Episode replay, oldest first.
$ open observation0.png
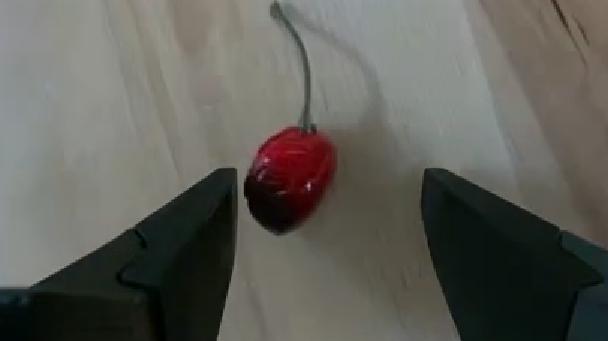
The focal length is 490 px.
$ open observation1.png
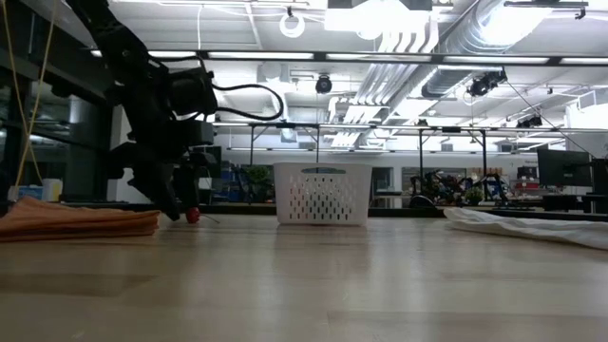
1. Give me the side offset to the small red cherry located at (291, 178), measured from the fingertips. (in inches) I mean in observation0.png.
left 0.4 in
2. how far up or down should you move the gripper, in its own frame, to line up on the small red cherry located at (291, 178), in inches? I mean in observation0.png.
up 0.3 in
